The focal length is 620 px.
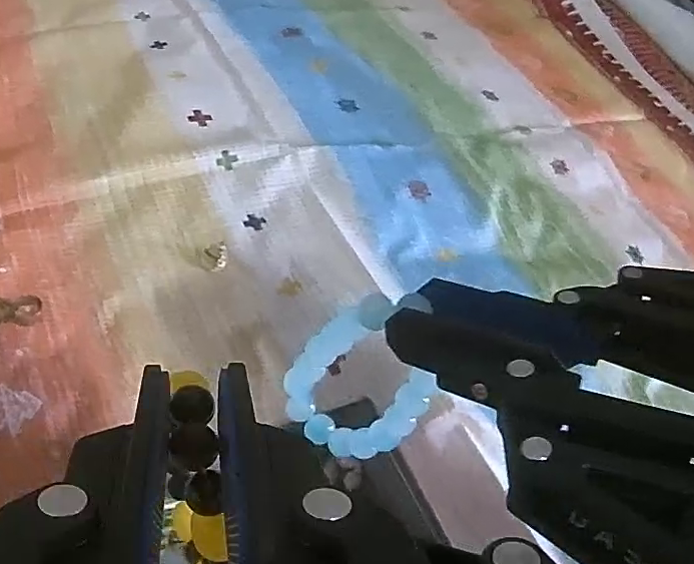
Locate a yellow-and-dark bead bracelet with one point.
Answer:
[194, 448]

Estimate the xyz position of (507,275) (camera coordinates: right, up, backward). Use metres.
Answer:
(0.125, 0.003, -0.468)

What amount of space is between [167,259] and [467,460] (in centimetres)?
22.4

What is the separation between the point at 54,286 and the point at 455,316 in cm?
26.6

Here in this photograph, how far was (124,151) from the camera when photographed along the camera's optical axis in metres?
0.423

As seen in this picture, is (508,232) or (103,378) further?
(508,232)

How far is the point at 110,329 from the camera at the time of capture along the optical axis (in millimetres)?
342

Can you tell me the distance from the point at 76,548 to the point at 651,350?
0.156 meters

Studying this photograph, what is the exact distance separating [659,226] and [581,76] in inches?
10.69

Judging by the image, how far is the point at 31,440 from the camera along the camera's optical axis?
28.2 centimetres

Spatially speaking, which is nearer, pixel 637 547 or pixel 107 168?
pixel 637 547

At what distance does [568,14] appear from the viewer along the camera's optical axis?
85.5 cm

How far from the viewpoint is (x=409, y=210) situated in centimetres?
47.1

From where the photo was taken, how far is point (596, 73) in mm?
771

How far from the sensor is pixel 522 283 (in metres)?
0.469

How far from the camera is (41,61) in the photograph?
0.463 meters

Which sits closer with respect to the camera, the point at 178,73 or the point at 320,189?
the point at 320,189

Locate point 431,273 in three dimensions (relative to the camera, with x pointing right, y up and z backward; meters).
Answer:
(0.062, 0.005, -0.447)
